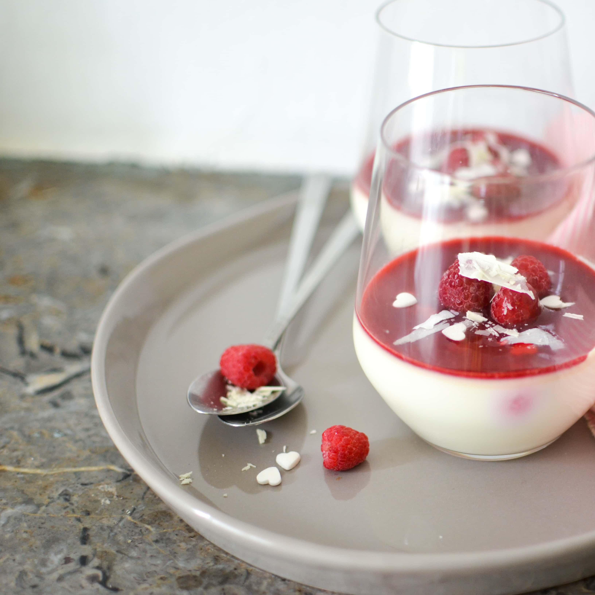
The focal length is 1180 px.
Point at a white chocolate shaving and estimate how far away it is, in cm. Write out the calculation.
Location: (491, 271)
Opposite edges: (458, 257), (533, 293)
Size in the image = sqrt((533 - 458)**2 + (293 - 257)**2) = 83 px
Physical size ~ 2.4 cm
Distance = focal length * physical size / size in the image = 1180 * 2.4 / 83 = 34.1 cm
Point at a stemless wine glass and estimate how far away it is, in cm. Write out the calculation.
Location: (491, 269)
Opposite edges: (485, 458), (496, 85)
Size in the image = sqrt((496 - 485)**2 + (458 - 85)**2) = 373 px
Physical size ~ 11.2 cm
Distance = focal length * physical size / size in the image = 1180 * 11.2 / 373 = 35.4 cm
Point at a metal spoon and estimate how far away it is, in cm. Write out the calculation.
Location: (286, 313)
Opposite edges: (230, 415), (329, 182)
Size in the image = sqrt((329 - 230)**2 + (415 - 182)**2) = 253 px
Physical size ~ 9.4 cm
Distance = focal length * physical size / size in the image = 1180 * 9.4 / 253 = 43.8 cm
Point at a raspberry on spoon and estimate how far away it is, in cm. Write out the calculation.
Location: (248, 366)
Opposite edges: (218, 363), (277, 368)
Size in the image = sqrt((277 - 218)**2 + (368 - 363)**2) = 59 px
Physical size ~ 1.9 cm
Distance = focal length * physical size / size in the image = 1180 * 1.9 / 59 = 38.0 cm
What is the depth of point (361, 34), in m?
0.529
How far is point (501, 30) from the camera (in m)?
0.469
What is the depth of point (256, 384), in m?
0.390
